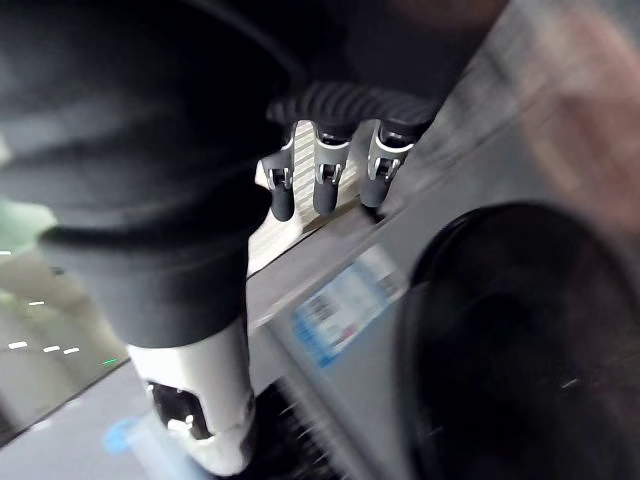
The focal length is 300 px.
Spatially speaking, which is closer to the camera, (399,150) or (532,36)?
(399,150)

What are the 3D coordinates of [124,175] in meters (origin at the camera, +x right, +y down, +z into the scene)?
(-0.027, -0.011, 0.044)

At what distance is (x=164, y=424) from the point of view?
7.5 centimetres

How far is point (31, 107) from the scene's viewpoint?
3.7 centimetres

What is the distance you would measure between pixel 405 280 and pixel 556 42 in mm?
549

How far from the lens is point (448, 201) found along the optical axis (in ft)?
1.354

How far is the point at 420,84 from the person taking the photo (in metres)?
0.076

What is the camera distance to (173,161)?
0.149 feet

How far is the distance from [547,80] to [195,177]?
76.8 cm

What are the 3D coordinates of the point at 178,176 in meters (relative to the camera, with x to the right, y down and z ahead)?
(-0.021, -0.012, 0.047)

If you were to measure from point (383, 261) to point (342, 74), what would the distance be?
0.307 metres

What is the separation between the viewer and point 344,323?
325mm

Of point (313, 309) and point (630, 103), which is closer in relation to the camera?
point (313, 309)

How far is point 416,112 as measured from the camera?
0.088 m

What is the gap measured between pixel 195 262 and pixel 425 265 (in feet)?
1.166

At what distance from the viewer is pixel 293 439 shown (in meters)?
0.277

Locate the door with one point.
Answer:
(540, 350)
